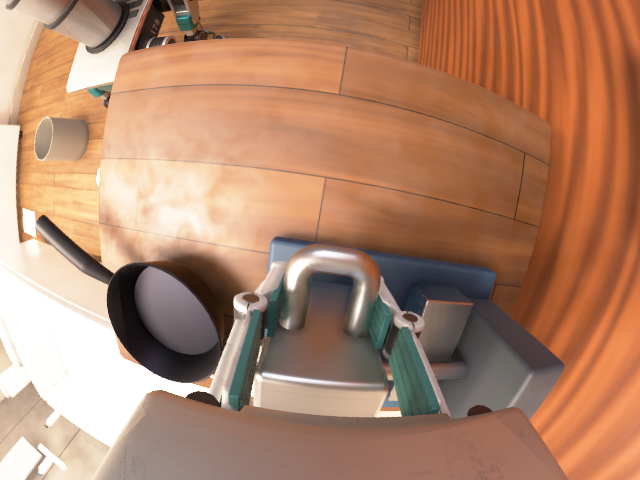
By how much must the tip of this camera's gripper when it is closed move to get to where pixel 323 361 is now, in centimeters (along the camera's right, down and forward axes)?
(-0.3, 2.6, -4.6)

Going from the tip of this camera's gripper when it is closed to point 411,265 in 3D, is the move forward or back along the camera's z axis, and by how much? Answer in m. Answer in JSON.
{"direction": "forward", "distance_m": 0.059}

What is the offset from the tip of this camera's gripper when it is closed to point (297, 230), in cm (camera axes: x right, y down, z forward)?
(-2.6, -4.5, 7.4)

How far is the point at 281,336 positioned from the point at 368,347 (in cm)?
5.1

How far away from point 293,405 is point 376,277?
0.082 meters

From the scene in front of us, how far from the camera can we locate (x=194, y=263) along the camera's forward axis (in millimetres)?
250

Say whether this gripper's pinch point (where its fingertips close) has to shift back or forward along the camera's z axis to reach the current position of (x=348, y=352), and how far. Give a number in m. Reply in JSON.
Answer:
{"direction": "back", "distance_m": 0.036}

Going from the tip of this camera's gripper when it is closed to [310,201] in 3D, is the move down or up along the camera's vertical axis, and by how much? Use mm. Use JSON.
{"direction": "up", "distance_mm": 72}

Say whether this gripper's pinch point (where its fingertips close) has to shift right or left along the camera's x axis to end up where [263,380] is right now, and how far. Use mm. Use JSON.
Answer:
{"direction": "left", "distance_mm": 31}

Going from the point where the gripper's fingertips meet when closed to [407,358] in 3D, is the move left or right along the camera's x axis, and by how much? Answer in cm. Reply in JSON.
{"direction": "right", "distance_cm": 3.3}

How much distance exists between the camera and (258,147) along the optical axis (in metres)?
0.224

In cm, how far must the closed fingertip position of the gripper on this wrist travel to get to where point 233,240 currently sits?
12.3

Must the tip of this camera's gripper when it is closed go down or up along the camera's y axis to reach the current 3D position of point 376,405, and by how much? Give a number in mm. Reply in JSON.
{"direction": "down", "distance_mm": 48}

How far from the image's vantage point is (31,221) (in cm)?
109.0

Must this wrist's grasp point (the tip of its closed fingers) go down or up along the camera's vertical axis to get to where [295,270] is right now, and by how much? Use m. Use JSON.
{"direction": "up", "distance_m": 0.020}

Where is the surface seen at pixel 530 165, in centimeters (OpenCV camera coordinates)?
(24.7, -8.7, 22.3)

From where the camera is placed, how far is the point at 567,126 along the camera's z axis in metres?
0.235

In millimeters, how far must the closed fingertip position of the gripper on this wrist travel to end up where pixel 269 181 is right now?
121

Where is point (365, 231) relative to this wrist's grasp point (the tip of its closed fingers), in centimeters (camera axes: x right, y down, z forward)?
(3.9, -4.4, 7.4)
